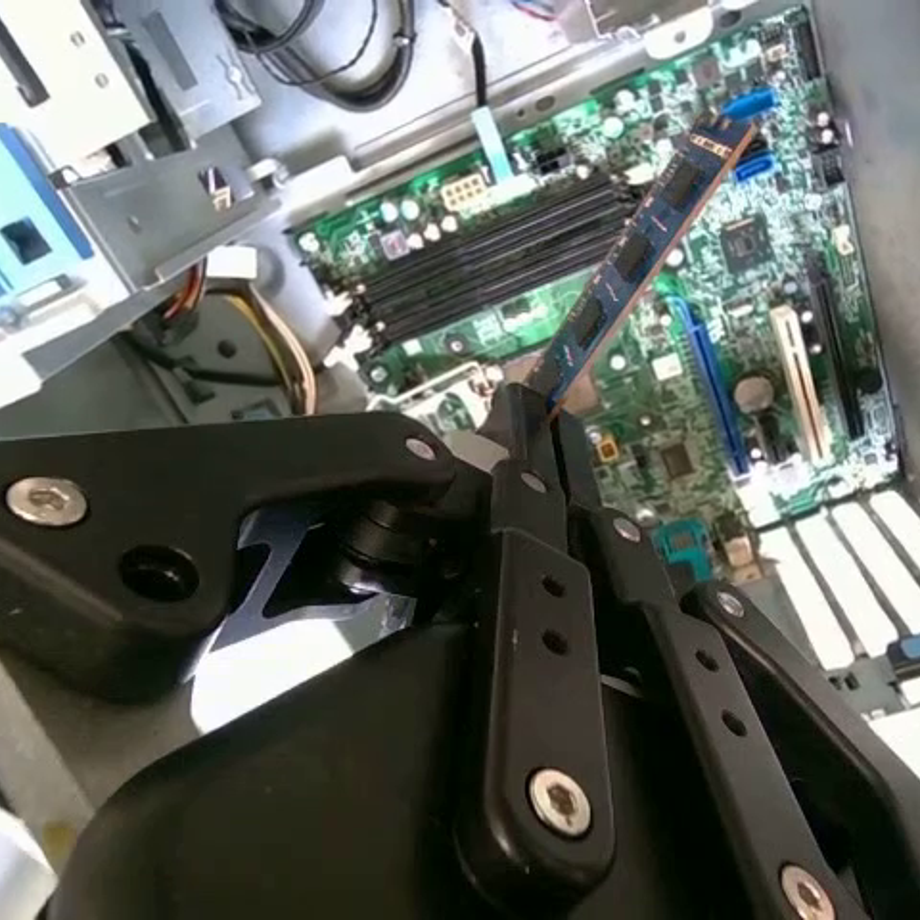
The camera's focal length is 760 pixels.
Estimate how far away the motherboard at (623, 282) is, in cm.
38.8
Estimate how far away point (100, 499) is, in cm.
7.2
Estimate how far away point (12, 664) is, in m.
0.066
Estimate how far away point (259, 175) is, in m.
0.338
